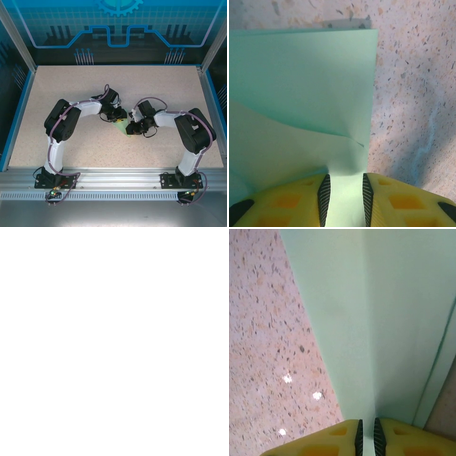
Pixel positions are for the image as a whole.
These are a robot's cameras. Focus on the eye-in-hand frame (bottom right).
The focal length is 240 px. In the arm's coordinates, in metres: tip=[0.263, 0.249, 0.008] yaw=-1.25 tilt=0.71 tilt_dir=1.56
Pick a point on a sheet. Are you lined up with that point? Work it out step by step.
Sheet: pixel (402, 301)
Where the gripper would land if lowered straight down: (374, 428)
Offset right in the image ≈ 0.012 m
Offset up in the image ≈ 0.050 m
Image right, in the arm's axes = (cos(yaw), sin(yaw)) = (cos(-1.25), sin(-1.25)) = (0.315, -0.949)
Image up, in the arm's axes = (-sin(yaw), cos(yaw)) = (0.949, 0.315)
Move = offset right * image right + offset up * image up = 0.012 * (0.315, -0.949) + 0.050 * (0.949, 0.315) = (0.051, 0.004) m
Target = tip + move = (0.263, 0.249) + (0.051, 0.004) = (0.314, 0.253) m
Distance to move = sqrt(0.051^2 + 0.004^2) = 0.051 m
Lined up (within 0.02 m)? 0.051 >= 0.02, so no
